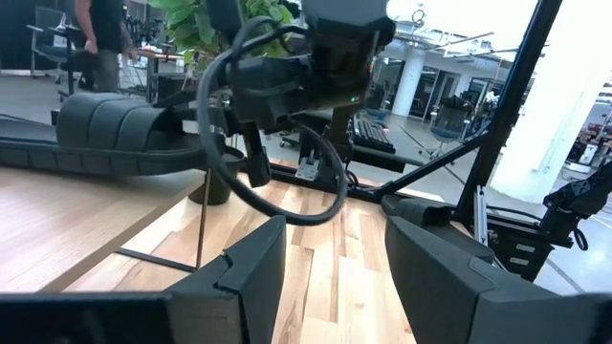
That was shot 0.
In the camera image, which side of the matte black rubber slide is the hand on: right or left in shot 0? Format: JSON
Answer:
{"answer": "right"}
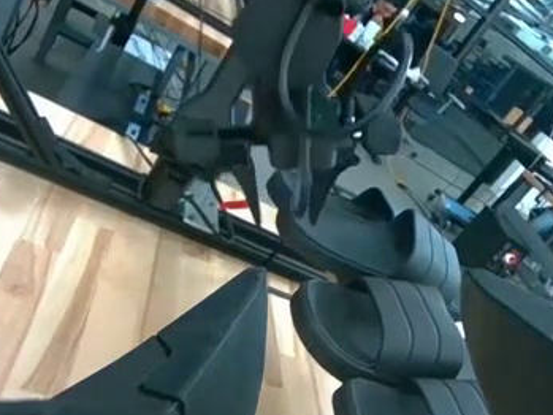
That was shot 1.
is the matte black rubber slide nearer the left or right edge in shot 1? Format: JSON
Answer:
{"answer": "right"}
